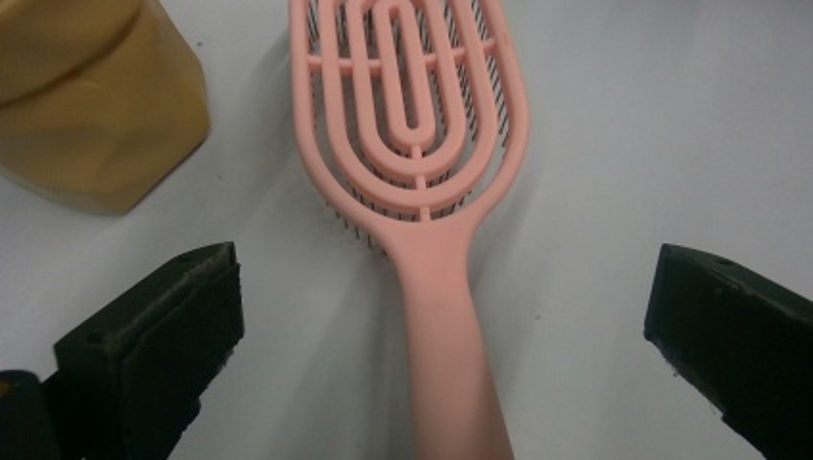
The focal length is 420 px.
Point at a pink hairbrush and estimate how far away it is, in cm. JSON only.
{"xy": [411, 108], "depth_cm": 13.7}
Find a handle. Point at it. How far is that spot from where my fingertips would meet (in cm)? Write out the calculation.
Where the fingertips would meet: at (442, 257), depth ≈ 11.4 cm
Handle: at (459, 424), depth ≈ 10.5 cm
Forward = object depth - fingertip depth = 10.5 - 11.4 = -0.9 cm
Right of the fingertips ≈ 0.4 cm
Down from the fingertips ≈ 4.2 cm
Distance = sqrt(forward^2 + right^2 + down^2) = sqrt((-0.9)^2 + 0.4^2 + 4.2^2) = 4.3 cm
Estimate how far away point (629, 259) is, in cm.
15.9
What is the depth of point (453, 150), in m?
0.130
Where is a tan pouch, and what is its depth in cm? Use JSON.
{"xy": [106, 117], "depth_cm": 11.1}
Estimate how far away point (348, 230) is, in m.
0.152
